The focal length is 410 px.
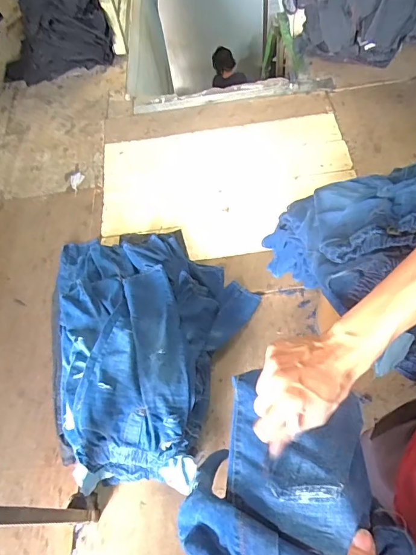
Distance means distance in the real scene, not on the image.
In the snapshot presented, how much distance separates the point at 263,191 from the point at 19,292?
123.4 cm

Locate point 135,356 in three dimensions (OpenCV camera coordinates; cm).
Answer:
(-22.2, 24.5, 126.7)

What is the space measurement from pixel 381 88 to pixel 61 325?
7.552 feet

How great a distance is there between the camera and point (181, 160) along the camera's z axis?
2.135 m

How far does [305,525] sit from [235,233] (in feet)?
5.456

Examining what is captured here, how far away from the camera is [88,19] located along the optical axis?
7.715ft

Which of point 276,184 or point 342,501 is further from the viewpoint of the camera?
point 276,184

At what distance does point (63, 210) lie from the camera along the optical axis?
204.4 cm

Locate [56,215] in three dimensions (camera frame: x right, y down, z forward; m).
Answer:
(-0.747, -0.309, 2.030)

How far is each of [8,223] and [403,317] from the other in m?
2.056

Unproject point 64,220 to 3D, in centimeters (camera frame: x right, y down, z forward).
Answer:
(-70.4, -28.0, 201.8)

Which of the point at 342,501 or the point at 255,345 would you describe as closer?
the point at 342,501

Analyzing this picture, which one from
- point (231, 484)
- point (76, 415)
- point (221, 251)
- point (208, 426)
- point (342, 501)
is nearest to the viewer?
point (342, 501)

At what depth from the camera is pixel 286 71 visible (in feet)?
8.417

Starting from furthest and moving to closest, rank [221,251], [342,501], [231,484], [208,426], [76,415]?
[221,251] > [208,426] > [76,415] > [231,484] > [342,501]

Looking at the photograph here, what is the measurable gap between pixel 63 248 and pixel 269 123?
127.1 cm

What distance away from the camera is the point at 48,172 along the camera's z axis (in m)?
2.183

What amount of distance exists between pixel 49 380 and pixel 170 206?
958 millimetres

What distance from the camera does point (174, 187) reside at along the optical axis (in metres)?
2.051

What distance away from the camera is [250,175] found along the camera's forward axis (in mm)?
2032

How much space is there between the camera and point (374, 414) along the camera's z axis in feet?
4.619

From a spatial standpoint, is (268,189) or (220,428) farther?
(268,189)

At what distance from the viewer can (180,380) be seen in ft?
4.113
